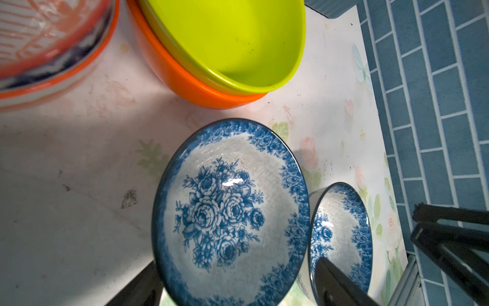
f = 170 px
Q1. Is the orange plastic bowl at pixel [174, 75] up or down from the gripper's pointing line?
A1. up

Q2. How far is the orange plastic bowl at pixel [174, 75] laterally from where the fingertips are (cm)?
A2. left: 3.7

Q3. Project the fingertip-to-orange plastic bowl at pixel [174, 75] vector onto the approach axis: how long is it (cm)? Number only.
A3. 4.6

